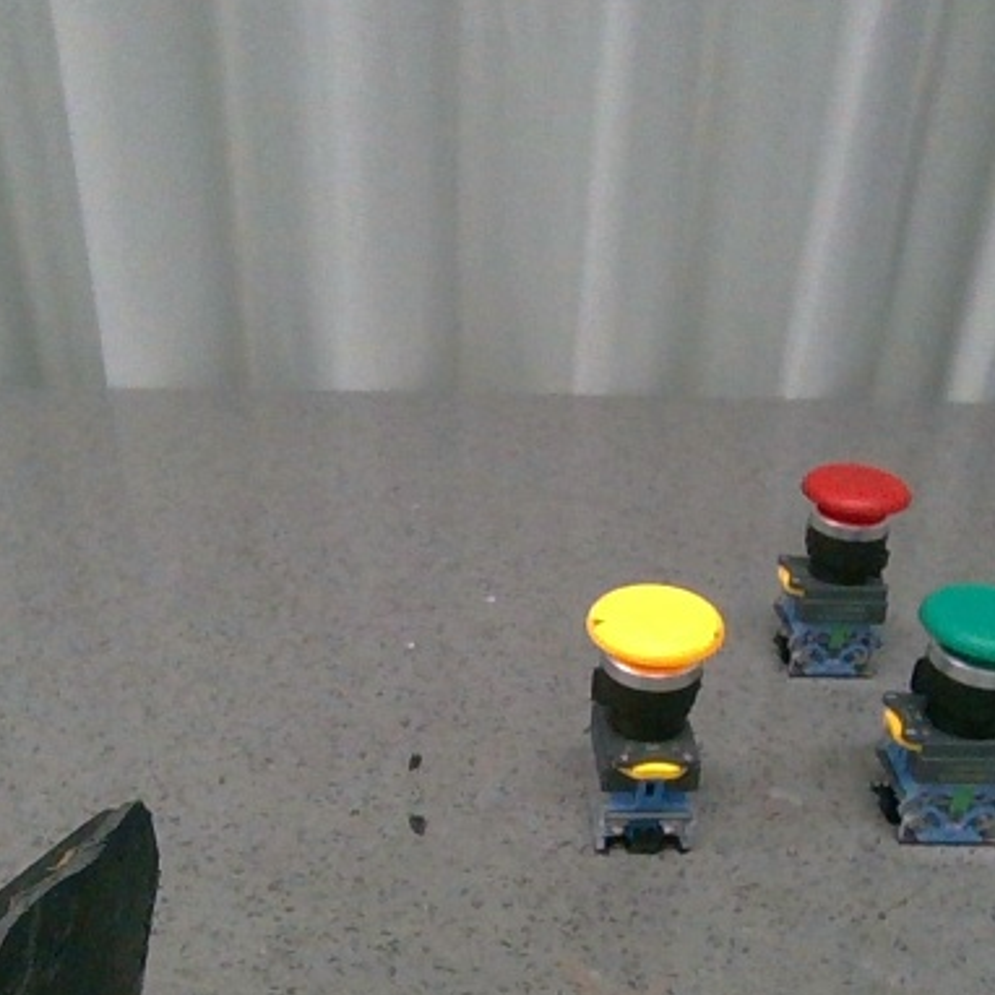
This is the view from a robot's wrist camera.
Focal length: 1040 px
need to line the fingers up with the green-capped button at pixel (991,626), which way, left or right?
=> I'm going with right.
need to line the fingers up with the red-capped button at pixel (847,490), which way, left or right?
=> I'm going with right.
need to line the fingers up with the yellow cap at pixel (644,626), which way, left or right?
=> I'm going with right.
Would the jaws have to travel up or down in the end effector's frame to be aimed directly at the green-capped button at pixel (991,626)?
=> Go down.
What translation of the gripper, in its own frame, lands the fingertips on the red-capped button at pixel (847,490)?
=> It's 128 mm right, 82 mm down and 270 mm forward in the gripper's frame.
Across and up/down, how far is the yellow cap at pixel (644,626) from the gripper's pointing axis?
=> The alignment correction needed for the yellow cap at pixel (644,626) in the gripper frame is 39 mm right and 80 mm down.
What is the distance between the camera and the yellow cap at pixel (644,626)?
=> Roughly 291 mm from the viewpoint.
